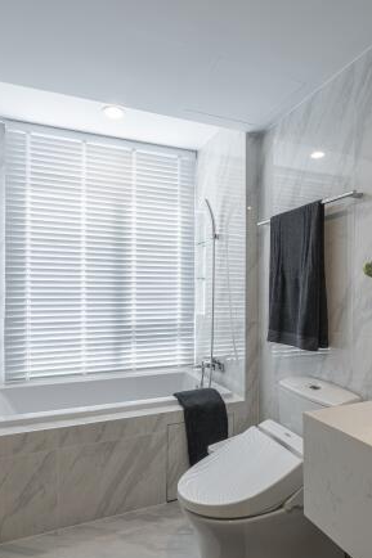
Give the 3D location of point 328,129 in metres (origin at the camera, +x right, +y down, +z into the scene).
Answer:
(0.70, -0.72, 1.84)

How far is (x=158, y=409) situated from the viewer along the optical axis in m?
2.24

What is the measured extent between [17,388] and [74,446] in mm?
937

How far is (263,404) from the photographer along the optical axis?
2423 millimetres

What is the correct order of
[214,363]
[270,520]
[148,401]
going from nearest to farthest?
[270,520] → [148,401] → [214,363]

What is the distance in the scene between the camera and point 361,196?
162 cm

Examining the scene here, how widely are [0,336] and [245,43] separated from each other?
95.4 inches

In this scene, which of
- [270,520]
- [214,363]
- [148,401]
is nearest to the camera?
[270,520]

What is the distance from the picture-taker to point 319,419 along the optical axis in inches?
41.0

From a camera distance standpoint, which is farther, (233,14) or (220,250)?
(220,250)

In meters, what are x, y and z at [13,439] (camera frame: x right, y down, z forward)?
(-0.82, 0.78, 1.95)

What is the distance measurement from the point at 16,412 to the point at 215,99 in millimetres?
2363

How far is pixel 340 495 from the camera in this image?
95 cm

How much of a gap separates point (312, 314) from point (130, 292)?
1.76m

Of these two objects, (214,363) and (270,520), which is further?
(214,363)

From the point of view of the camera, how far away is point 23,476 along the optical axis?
196 cm

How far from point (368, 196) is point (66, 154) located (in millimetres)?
2311

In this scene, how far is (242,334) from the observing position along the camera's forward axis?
2.51m

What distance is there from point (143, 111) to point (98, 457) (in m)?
1.99

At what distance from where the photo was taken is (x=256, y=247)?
2505mm

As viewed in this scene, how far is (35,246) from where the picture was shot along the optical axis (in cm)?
298

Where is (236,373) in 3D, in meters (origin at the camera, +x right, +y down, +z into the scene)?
(0.35, 0.64, 2.57)

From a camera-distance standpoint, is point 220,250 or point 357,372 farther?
point 220,250
